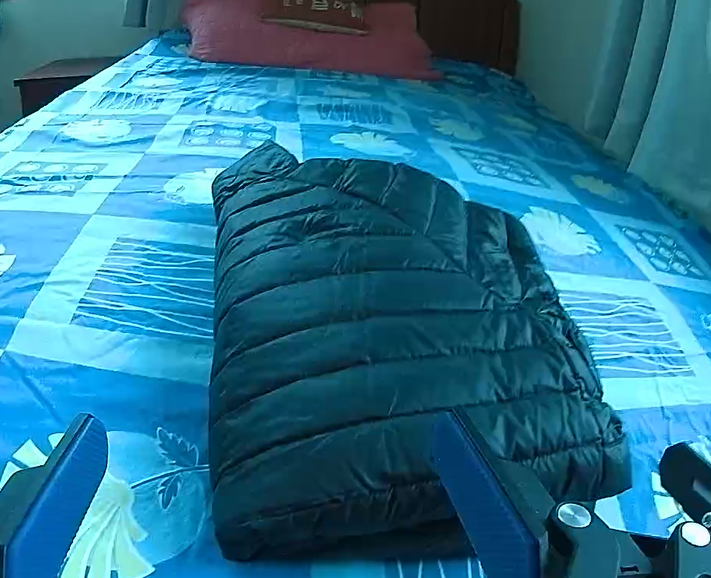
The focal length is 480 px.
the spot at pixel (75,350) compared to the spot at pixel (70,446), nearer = the spot at pixel (70,446)
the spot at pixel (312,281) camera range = 310 millimetres
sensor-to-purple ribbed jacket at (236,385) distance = can't see any purple ribbed jacket
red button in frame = no
